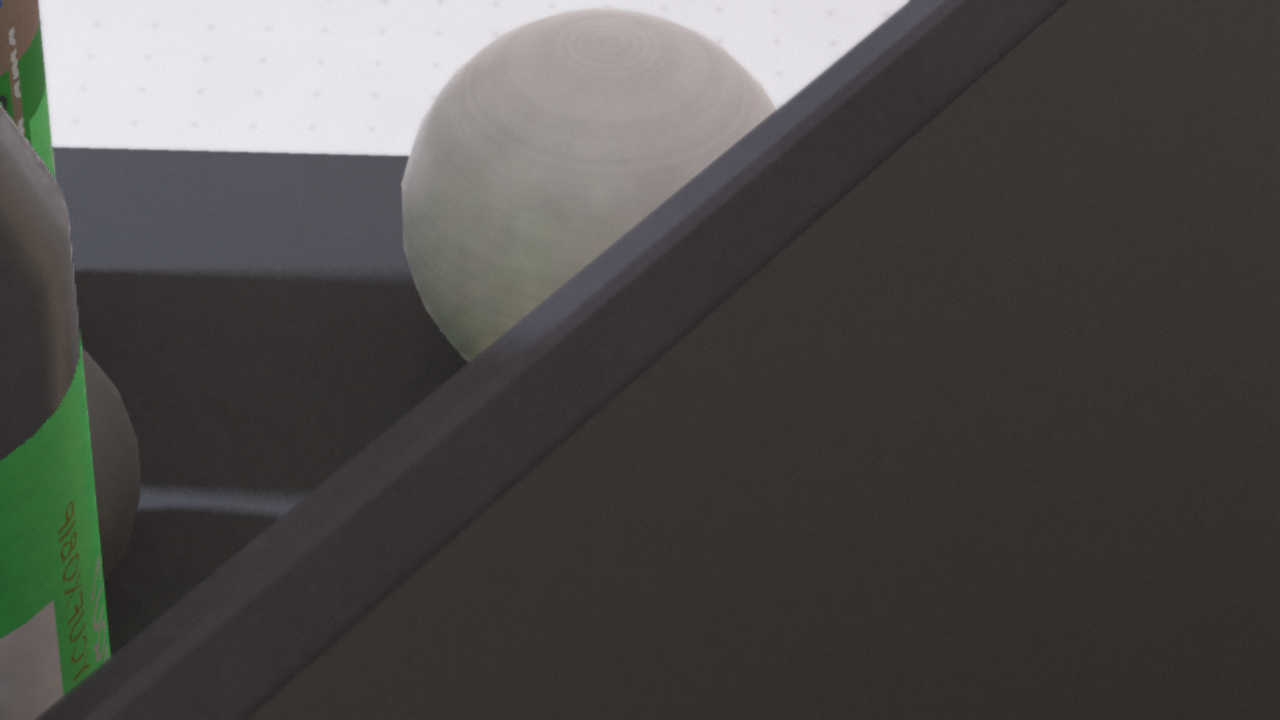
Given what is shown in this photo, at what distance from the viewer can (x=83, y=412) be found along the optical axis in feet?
1.41

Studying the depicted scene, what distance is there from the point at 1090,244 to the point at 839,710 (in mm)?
67

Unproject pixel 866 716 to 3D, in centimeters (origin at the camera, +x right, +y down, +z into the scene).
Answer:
(2.3, 3.7, 33.7)

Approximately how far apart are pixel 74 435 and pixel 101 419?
0.10 m

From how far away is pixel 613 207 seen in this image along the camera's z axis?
1.807ft

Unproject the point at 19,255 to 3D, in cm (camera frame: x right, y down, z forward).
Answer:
(-7.6, -1.3, 40.1)

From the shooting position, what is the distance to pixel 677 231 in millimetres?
320

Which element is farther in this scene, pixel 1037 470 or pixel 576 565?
pixel 1037 470

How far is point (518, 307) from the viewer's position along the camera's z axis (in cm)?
55.9

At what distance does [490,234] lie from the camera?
21.91 inches

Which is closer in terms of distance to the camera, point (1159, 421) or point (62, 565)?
point (1159, 421)

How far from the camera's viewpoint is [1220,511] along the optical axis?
1.270ft

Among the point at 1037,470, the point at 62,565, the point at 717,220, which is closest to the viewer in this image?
the point at 717,220

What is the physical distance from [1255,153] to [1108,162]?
31 millimetres

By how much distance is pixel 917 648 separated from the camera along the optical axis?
0.34 m

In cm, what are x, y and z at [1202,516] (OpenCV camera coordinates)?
(6.6, 1.8, 38.4)

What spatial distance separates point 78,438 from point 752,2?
4.902 feet

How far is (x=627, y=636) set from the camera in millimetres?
311

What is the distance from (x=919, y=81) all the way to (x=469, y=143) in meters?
0.22

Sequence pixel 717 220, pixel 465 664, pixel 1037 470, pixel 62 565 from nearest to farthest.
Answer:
pixel 465 664
pixel 717 220
pixel 1037 470
pixel 62 565

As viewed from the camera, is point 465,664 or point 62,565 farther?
point 62,565

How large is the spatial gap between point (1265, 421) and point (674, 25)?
20.5 centimetres

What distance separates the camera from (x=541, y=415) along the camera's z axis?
30.4 centimetres
